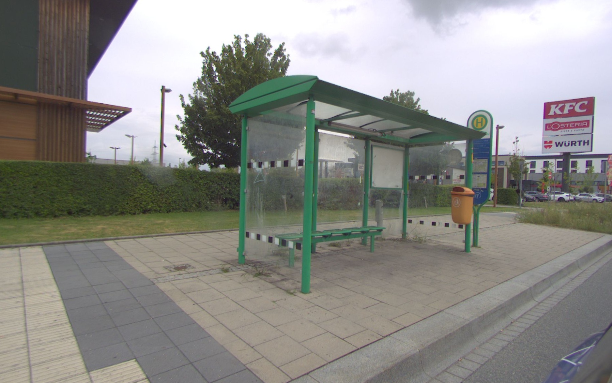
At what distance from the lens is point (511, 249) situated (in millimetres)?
7371

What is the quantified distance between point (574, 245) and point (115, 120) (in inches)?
734

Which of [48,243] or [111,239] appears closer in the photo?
[48,243]

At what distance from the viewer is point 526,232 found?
1017cm

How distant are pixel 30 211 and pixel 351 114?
27.3ft

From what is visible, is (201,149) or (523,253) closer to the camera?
(523,253)

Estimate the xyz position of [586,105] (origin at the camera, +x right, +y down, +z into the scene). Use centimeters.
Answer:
(5552, -1644, 6786)

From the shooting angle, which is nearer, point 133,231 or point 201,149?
point 133,231

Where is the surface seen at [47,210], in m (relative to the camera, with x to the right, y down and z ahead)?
(-6.66, 0.47, 8.61)

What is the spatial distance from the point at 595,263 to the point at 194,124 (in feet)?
37.7

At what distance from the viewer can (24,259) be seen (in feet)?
15.7

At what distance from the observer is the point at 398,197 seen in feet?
60.8

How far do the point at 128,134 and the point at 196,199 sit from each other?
97.6 ft

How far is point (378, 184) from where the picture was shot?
7.41 metres

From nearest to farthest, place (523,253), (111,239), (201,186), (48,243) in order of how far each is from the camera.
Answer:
(48,243) → (111,239) → (523,253) → (201,186)

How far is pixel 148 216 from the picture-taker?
9.41m

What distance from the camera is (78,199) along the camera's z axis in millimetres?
9035

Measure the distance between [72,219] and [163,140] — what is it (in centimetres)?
965

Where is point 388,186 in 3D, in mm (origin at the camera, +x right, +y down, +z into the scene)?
(1865, -101, 7650)

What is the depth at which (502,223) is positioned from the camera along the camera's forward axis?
39.4ft

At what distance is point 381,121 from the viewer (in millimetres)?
7170

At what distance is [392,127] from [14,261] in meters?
7.00

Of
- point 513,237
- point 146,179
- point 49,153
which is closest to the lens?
point 513,237
